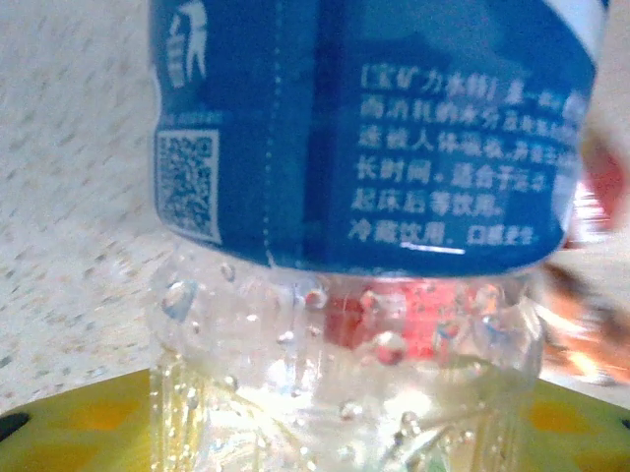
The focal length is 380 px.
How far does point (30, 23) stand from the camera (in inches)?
5.78

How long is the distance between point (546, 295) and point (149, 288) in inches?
8.02

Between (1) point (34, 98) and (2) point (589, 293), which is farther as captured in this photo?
(2) point (589, 293)

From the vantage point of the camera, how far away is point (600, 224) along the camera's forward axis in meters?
0.208

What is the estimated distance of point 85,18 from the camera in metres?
0.155

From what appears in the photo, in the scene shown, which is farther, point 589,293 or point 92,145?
point 589,293

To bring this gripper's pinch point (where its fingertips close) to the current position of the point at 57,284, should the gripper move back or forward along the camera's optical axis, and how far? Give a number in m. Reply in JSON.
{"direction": "forward", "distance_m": 0.056}

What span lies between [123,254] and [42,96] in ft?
0.224

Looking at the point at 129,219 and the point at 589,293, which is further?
the point at 589,293

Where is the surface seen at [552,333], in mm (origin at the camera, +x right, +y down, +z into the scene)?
(132, 55, 211)

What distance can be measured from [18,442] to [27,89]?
0.465 feet

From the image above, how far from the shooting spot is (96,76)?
0.156m

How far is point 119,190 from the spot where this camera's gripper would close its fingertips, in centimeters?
11.9

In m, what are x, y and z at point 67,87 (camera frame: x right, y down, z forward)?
(-0.099, -0.060, 0.152)

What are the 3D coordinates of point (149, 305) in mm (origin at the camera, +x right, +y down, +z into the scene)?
(-71, 30, 163)

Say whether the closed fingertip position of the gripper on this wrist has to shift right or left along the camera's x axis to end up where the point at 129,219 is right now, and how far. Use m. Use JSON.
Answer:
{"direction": "left", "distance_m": 0.080}

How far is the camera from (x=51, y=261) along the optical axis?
148 millimetres

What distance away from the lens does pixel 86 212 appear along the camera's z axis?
6.05 inches

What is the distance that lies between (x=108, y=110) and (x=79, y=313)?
0.084 metres

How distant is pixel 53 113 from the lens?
0.149 metres

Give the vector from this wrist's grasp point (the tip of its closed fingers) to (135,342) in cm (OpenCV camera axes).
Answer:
(-7.7, 1.1, 6.7)

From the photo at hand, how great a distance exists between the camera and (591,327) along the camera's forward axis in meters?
0.210

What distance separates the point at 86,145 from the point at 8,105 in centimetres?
2.8

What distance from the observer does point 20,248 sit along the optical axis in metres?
0.144
